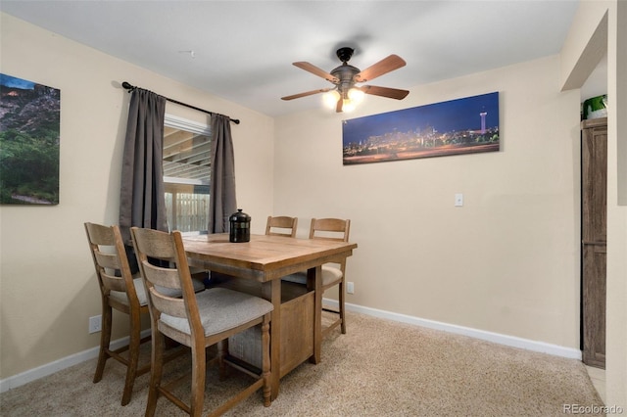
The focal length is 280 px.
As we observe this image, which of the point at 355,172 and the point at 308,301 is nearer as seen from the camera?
the point at 308,301

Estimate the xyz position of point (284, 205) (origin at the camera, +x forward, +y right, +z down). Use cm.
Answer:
(369, -38, -4)

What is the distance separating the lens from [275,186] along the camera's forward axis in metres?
3.79

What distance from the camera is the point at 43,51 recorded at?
1.92 metres

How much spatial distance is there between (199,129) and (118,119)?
2.55ft

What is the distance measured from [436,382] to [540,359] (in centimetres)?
94

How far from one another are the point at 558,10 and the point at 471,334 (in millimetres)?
2418

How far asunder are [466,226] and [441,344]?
1.02 m

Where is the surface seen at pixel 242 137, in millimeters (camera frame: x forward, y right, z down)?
(3385, -845, -845)

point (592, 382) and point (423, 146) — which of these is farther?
point (423, 146)

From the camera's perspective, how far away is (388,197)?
2.91 metres

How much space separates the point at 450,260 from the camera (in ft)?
8.54

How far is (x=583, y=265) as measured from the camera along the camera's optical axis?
2.07 metres

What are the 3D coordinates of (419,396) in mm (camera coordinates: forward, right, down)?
(1688, 630, 1118)

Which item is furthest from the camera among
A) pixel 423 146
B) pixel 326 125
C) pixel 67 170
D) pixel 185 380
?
pixel 326 125

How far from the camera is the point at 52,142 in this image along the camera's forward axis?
1.93 m

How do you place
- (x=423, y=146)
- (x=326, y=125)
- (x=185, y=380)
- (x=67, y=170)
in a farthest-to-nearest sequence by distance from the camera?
1. (x=326, y=125)
2. (x=423, y=146)
3. (x=67, y=170)
4. (x=185, y=380)

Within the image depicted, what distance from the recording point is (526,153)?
90.3 inches

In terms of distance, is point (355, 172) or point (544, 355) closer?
point (544, 355)

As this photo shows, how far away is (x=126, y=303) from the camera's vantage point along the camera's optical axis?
172 centimetres

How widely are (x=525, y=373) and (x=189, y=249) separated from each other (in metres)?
2.38

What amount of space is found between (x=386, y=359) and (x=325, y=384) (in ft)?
1.79

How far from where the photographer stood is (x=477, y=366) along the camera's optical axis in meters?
2.01
